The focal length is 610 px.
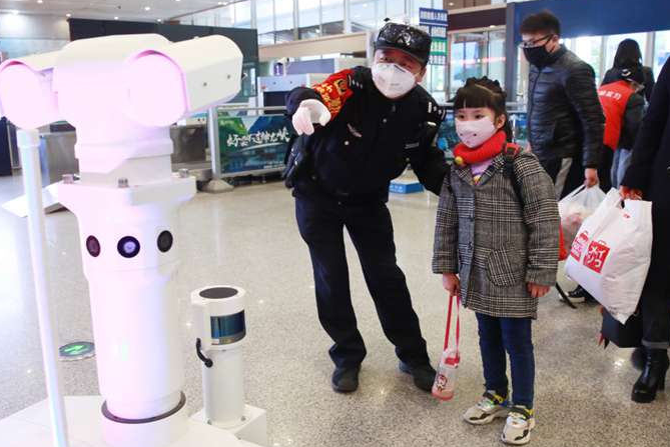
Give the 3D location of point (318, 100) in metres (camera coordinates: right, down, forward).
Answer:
(-0.05, -0.37, 1.84)

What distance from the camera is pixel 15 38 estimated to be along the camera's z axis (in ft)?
58.0

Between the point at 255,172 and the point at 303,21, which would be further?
the point at 303,21

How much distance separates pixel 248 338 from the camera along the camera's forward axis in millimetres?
2838

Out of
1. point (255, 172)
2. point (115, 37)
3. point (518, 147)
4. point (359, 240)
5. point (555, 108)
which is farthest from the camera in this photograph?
point (255, 172)

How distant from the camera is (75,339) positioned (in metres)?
2.89

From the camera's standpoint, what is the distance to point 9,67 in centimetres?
85

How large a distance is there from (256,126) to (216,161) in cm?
78

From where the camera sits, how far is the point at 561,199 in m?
3.17

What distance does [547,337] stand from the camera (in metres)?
2.84

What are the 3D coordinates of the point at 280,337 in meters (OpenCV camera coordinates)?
(-0.25, 0.53, 2.85)

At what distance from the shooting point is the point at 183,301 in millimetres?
3454

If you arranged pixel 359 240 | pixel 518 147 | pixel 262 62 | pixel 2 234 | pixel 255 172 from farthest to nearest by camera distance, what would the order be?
pixel 262 62 → pixel 255 172 → pixel 2 234 → pixel 359 240 → pixel 518 147

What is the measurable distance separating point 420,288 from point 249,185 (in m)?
4.80

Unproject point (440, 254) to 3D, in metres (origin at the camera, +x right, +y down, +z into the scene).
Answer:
(0.35, 0.10, 2.06)

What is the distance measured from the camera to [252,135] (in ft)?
26.3

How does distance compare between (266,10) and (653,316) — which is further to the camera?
(266,10)

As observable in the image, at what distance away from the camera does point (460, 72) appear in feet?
37.6

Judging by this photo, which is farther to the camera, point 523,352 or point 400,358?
point 400,358

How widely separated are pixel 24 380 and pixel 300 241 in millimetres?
2511

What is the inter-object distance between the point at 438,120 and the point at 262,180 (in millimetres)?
6353

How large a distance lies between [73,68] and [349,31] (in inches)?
584

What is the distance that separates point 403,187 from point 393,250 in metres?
4.66
